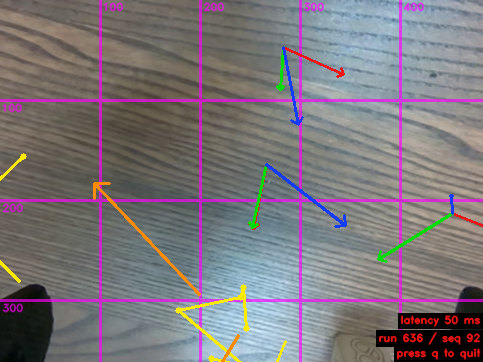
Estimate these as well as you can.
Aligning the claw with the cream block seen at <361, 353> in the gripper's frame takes 67 millimetres to the right and 121 millimetres down.
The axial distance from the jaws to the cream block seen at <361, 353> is 84 millimetres.
